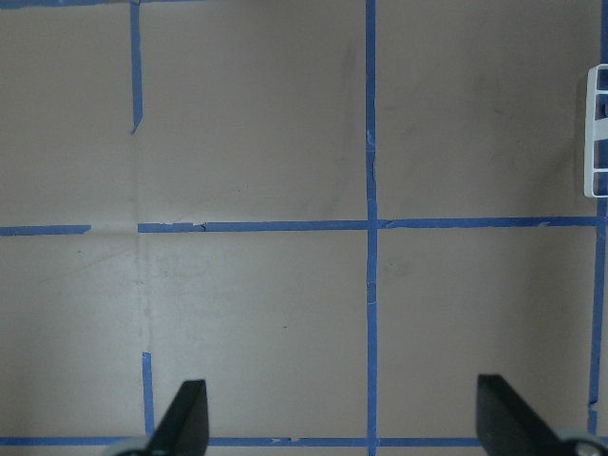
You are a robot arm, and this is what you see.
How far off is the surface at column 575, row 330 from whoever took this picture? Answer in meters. Roughly 0.468 m
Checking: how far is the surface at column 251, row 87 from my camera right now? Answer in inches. Roughly 18.0 in
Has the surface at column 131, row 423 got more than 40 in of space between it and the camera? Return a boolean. False
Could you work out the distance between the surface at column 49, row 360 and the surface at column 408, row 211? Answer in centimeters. Roughly 42.7 cm
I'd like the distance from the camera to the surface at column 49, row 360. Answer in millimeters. Roughly 486 mm
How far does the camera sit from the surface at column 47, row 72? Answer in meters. Roughly 0.462 m
